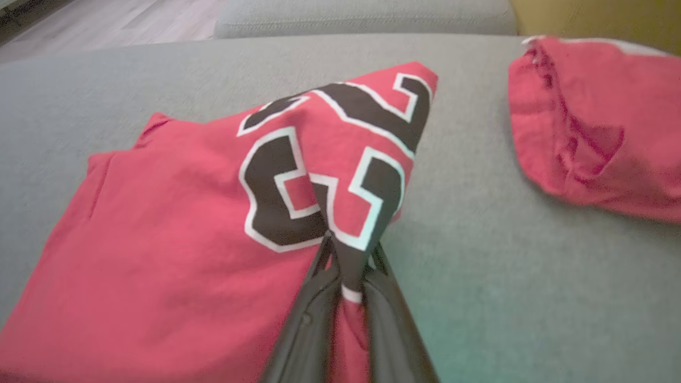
Q1. Which is further into the scene, the spot at (310, 293) or the spot at (547, 318)?
A1. the spot at (547, 318)

Q2. Tell me how much more distant the spot at (335, 50) is than the spot at (581, 47). (in centimetres)
A2. approximately 11.9 centimeters

Q3. Which has the lower depth value, the spot at (441, 327) or the spot at (39, 64)?
A3. the spot at (441, 327)

Q4. What depth does the camera see the spot at (554, 163) at? (in centimetres)
A4. approximately 17.0 centimeters

Q5. Estimate the real-world distance between the spot at (310, 293) and the spot at (581, 47). (in centimetres)
A5. approximately 24.9 centimeters

Q6. Estimate, in the real 3D scene, the distance from the spot at (441, 327) to the spot at (554, 163). (in centimetres)
A6. approximately 12.4 centimeters

Q7. Based on this photo, what's the distance between the spot at (547, 318) and the spot at (335, 50)? (in centimetres)
A7. approximately 30.1 centimeters

